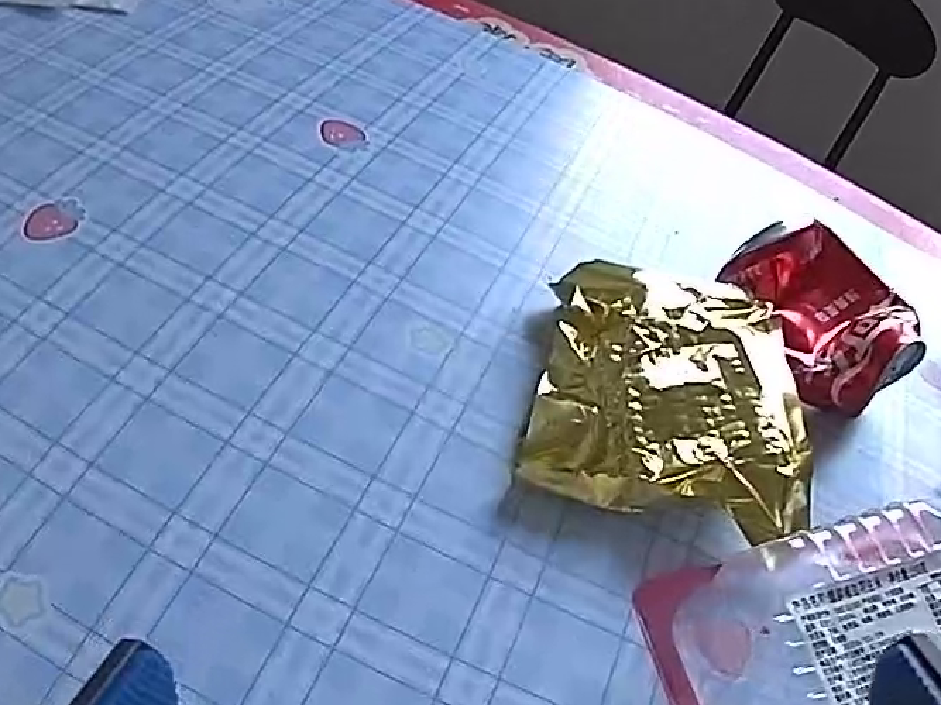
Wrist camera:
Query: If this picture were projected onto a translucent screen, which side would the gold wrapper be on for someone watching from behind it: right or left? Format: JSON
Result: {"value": "left"}
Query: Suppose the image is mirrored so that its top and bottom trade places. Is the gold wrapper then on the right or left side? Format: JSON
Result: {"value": "right"}
